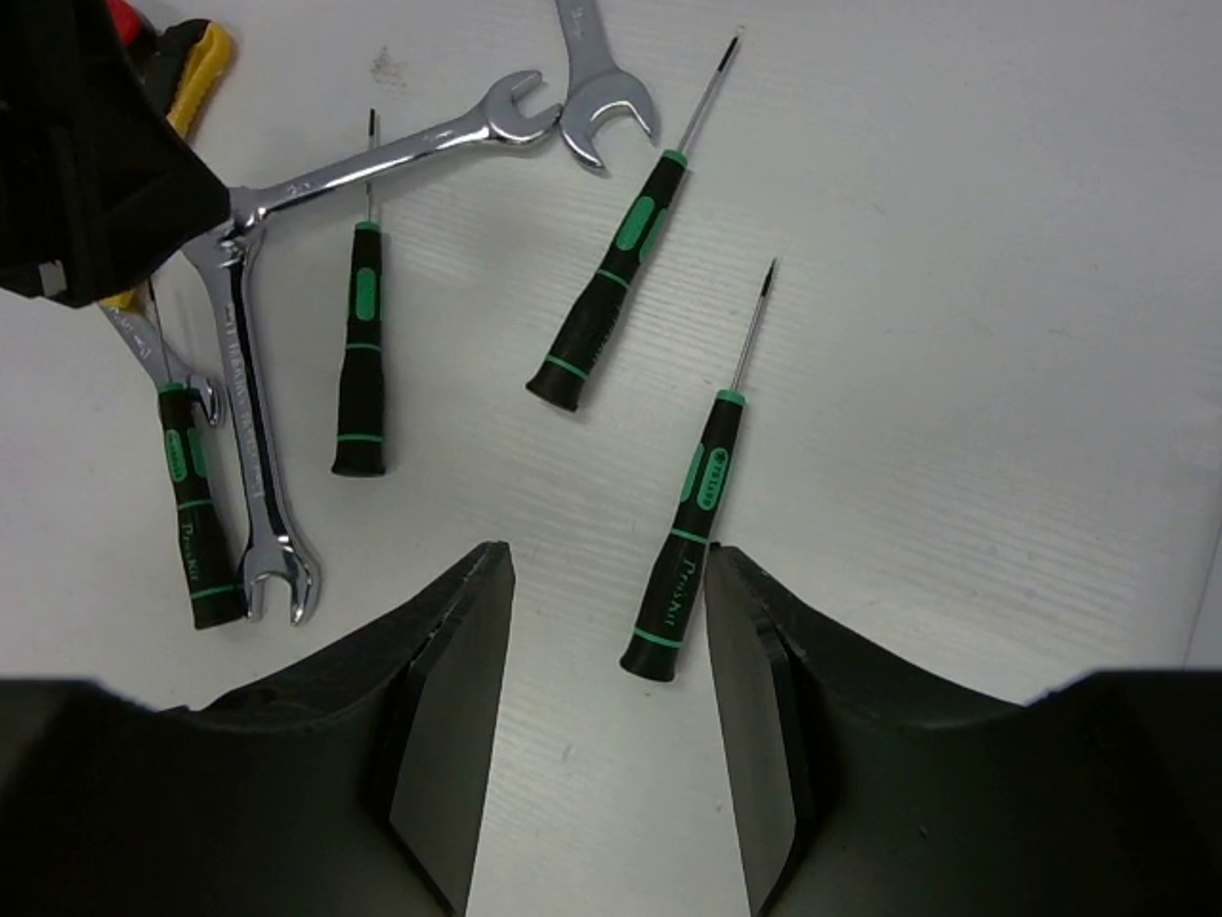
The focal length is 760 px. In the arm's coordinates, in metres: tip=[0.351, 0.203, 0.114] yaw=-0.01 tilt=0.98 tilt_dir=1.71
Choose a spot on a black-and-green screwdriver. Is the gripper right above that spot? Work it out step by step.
Black-and-green screwdriver: pixel (676, 574)
Where the gripper would land: (676, 551)
Gap right in the image ≈ 0.000 m
Gap up in the image ≈ -0.007 m
Image right, in the arm's axes = (cos(yaw), sin(yaw)) = (cos(-0.01), sin(-0.01)) = (1.000, -0.010)
Image up, in the arm's axes = (-sin(yaw), cos(yaw)) = (0.010, 1.000)
Move = gap right × image right + gap up × image up = 0.000 × (1.000, -0.010) + (-0.007) × (0.010, 1.000) = (0.000, -0.007) m
Goal = tip + move = (0.351, 0.203) + (0.000, -0.007) = (0.351, 0.196) m
Length of the move = √(0.000² + (-0.007)²) = 0.007 m
Lined up (within 0.02 m)? 0.007 < 0.02, so yes
